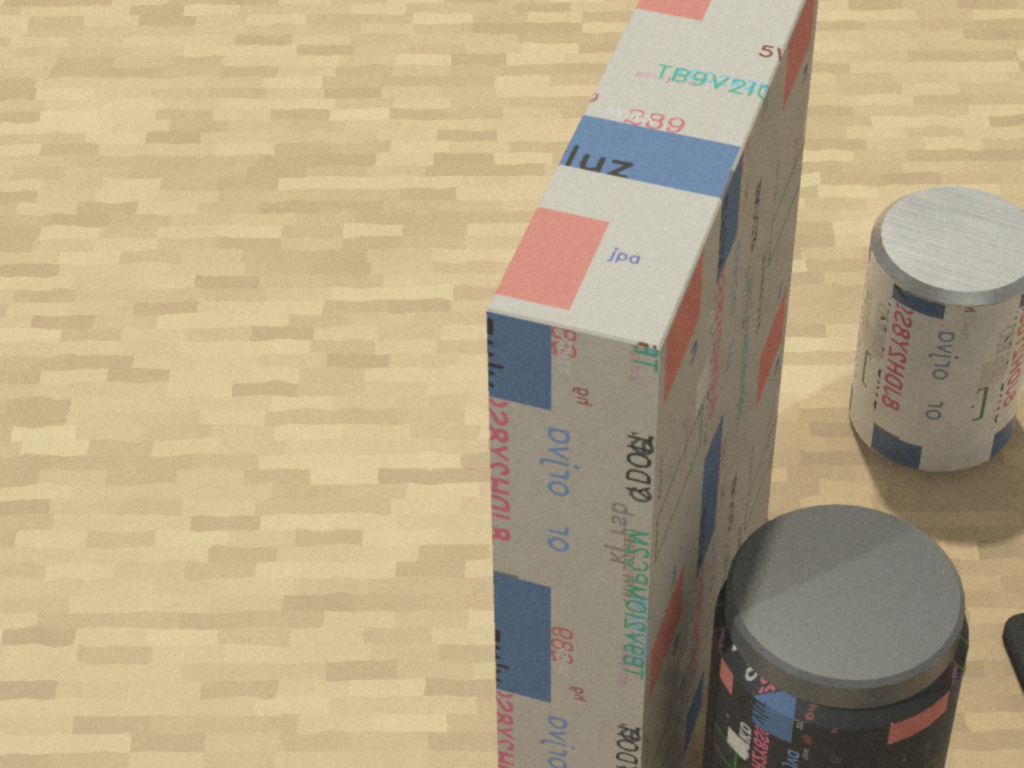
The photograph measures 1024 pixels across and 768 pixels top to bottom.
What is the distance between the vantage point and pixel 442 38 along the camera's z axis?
1.284 metres

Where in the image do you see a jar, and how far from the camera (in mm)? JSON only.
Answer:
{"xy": [836, 646], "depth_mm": 804}

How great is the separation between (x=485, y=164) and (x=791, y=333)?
7.49 inches

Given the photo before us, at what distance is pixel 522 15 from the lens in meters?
1.297

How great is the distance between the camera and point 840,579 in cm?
82.4

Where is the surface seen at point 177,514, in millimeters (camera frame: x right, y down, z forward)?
(-147, 57, 1048)

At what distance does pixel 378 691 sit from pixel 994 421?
0.293 meters

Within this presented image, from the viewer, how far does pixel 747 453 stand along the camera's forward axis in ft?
3.063

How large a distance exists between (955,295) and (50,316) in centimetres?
43.0

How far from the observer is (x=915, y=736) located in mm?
818

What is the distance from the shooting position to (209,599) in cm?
101.4

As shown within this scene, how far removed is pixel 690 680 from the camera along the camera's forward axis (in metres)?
0.922

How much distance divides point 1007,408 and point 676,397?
1.116 ft

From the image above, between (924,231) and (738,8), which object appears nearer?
(738,8)

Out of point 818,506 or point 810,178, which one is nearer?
point 818,506

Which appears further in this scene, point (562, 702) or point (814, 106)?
point (814, 106)

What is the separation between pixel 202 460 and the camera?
1.070 metres

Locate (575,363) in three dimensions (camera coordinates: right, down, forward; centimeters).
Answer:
(1.9, -0.6, 71.4)
